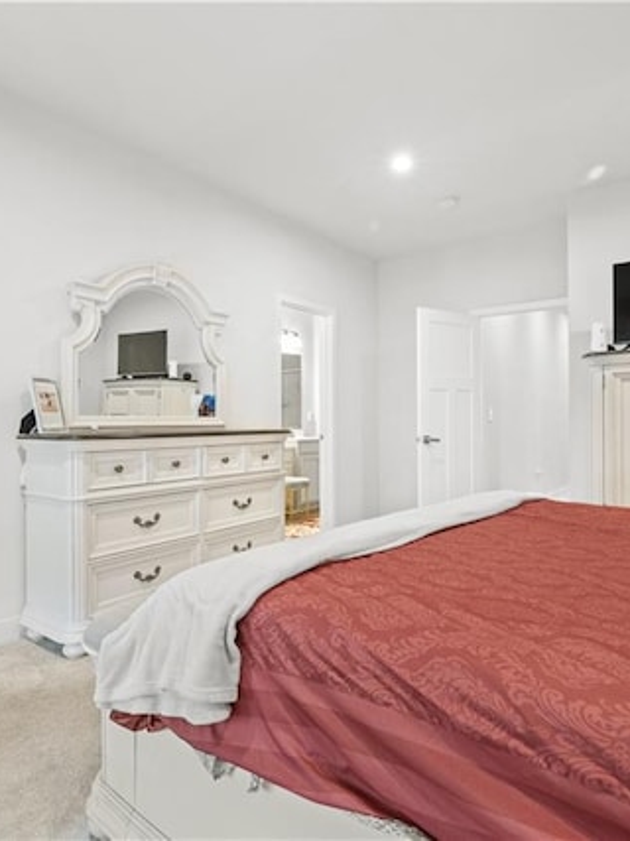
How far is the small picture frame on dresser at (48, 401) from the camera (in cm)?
269.7
